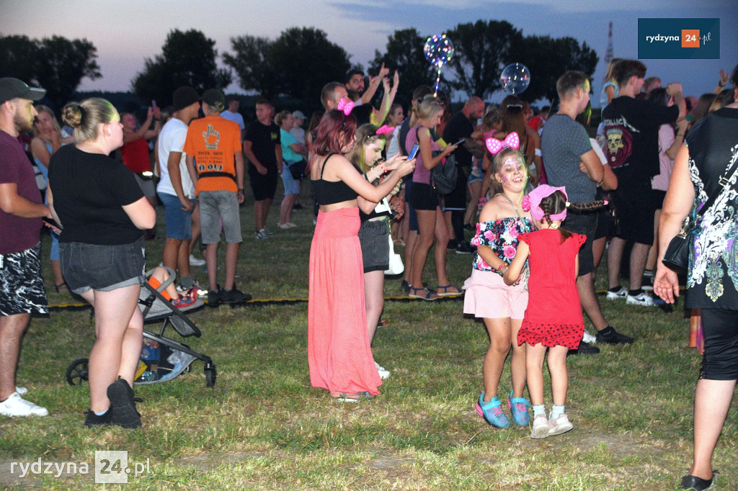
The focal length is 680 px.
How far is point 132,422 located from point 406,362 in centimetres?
228

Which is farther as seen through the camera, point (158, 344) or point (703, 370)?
point (158, 344)

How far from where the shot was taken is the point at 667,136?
8.09m

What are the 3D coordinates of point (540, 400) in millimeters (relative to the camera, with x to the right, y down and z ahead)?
(1017, 923, 4066)

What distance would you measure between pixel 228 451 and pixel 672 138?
6545 mm

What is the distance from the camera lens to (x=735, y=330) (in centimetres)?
320

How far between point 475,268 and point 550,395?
4.11 ft

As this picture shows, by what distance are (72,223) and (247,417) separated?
162cm

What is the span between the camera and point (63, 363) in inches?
223

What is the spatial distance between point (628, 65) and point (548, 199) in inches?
125

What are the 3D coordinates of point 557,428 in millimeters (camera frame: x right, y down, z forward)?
(1117, 1087, 4055)

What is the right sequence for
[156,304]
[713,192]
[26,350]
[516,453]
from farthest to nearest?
1. [26,350]
2. [156,304]
3. [516,453]
4. [713,192]

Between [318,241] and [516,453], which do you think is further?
[318,241]

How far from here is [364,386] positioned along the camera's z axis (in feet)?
15.6

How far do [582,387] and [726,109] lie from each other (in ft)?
7.97

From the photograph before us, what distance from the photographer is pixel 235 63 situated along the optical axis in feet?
238

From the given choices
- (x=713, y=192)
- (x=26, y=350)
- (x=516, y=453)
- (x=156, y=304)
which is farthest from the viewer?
(x=26, y=350)

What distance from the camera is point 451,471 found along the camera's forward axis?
3652mm

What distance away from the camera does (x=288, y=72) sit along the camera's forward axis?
6956cm

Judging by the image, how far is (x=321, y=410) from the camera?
4613 mm

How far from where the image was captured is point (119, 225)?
158 inches

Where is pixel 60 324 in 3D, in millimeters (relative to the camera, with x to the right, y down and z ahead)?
(-3114, 798, 6914)

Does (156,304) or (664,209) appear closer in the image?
(664,209)
